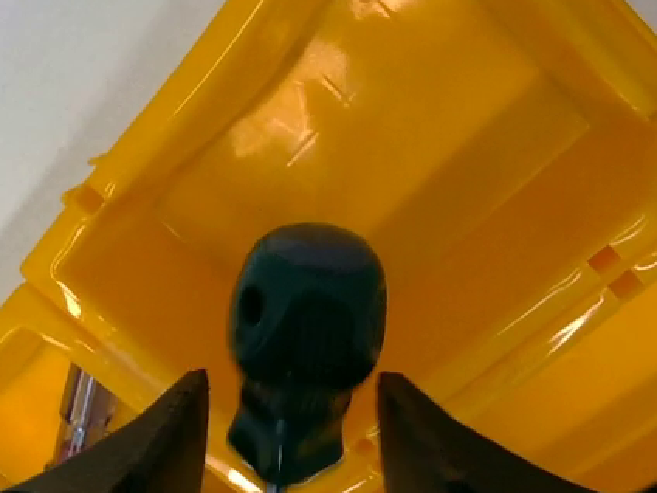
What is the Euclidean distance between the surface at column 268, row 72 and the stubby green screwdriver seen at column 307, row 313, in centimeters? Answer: Approx. 11.3 cm.
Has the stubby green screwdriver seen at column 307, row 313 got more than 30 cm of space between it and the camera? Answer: No.
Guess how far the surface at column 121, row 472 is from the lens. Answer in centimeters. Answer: Approx. 8.3 cm.
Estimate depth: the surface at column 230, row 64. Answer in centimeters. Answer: Approx. 16.2 cm.
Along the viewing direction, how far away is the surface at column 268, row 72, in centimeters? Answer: Approx. 21.5 cm.
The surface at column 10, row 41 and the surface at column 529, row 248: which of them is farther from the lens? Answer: The surface at column 10, row 41.
